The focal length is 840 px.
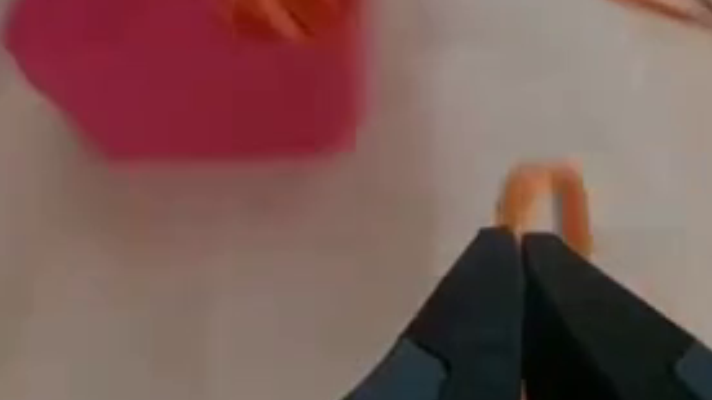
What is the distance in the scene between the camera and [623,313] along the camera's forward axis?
0.264ft

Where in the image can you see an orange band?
[540, 205]

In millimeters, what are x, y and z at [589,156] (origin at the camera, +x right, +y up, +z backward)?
(90, 17, -313)

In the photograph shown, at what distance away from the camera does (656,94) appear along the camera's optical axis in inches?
12.88

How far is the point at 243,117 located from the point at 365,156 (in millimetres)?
49

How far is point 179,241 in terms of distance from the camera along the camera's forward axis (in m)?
0.313

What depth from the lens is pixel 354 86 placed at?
30.2 cm

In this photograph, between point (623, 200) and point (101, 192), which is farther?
point (101, 192)

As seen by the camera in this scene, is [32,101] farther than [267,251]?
Yes

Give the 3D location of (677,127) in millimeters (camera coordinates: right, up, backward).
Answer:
(126, 28, -316)

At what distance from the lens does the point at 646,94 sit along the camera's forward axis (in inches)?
12.91

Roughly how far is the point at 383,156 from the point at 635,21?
13.0cm

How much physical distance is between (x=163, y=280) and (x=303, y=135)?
7.1 cm

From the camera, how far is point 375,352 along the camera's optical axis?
277 millimetres

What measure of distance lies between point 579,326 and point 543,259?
0.019 m

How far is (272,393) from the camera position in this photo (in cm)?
27.4

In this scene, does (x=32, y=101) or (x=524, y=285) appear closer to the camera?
(x=524, y=285)

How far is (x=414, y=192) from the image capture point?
1.028ft
